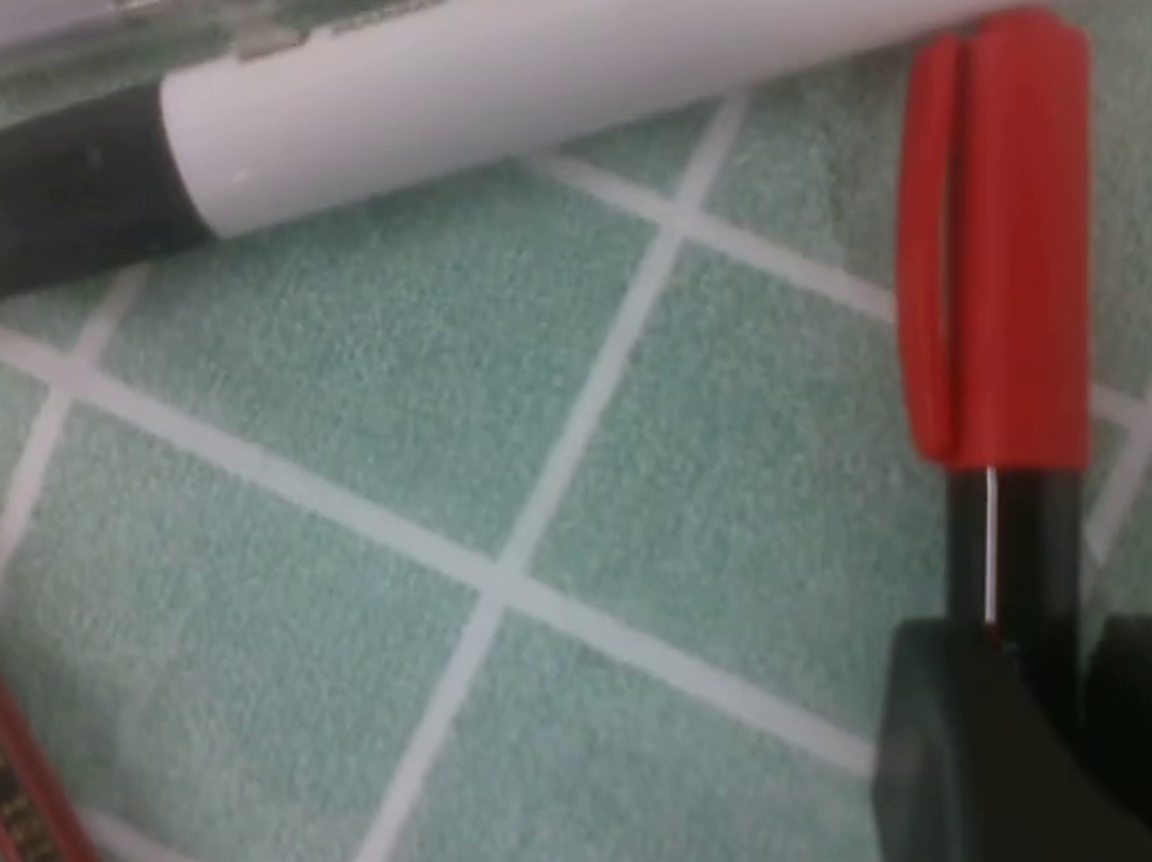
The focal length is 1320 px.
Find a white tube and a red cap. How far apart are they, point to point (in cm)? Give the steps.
White tube: at (608, 33), depth ≈ 11.2 cm
Red cap: at (995, 180), depth ≈ 11.2 cm
Gap in the image plane ≈ 3.5 cm
Depth gap = 11.2 − 11.2 = 0.0 cm
Straight-line distance = √(gap in the image plane² + depth gap²) = √(3.5² + 0.0²) = 3.5 cm
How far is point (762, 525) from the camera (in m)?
0.12
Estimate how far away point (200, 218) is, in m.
0.12
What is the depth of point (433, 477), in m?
0.13
